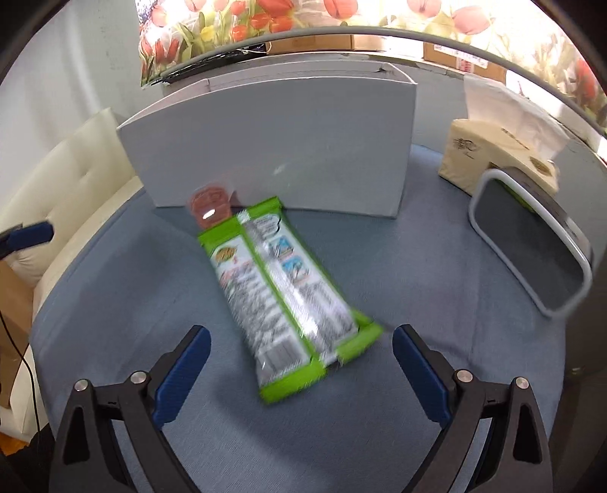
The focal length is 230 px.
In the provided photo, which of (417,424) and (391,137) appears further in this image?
(391,137)

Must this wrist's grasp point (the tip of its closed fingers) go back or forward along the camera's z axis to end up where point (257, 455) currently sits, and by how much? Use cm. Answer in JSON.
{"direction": "back", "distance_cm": 2.7}

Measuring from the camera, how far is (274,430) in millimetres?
111

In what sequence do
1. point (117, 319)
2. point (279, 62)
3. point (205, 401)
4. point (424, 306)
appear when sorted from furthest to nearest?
1. point (279, 62)
2. point (117, 319)
3. point (424, 306)
4. point (205, 401)

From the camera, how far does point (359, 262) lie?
0.172 m

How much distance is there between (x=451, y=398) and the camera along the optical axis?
57mm

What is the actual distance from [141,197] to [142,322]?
0.223 meters

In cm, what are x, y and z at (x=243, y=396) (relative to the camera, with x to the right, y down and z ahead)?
(-3.5, 8.3, 12.5)

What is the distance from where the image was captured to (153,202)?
268 millimetres

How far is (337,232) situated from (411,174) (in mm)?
133

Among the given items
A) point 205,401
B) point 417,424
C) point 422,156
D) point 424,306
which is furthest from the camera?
point 422,156

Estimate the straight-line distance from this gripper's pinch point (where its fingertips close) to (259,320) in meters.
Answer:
0.026

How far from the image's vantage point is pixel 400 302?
0.149m

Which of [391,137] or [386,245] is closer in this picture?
[391,137]

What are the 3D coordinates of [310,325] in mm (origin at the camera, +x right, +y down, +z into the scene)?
(7, 36, 131)

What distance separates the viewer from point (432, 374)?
0.069 m

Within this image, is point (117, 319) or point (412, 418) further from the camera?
point (117, 319)

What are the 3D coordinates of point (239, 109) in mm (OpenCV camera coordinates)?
(-44, -114, 142)

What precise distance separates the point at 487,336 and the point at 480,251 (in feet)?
0.266

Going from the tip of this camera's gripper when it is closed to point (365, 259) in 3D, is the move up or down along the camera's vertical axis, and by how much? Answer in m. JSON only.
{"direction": "up", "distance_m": 0.039}

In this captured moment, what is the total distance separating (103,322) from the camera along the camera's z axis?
6.44 inches

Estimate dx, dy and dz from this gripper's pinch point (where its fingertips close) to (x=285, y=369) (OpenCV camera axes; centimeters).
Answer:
(-0.9, 2.3, -0.9)

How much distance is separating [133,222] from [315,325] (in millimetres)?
271

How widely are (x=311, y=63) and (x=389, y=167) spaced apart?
0.230m

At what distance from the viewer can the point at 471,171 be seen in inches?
7.34

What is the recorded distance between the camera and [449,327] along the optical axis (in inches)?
5.19

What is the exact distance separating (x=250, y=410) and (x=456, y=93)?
0.485m
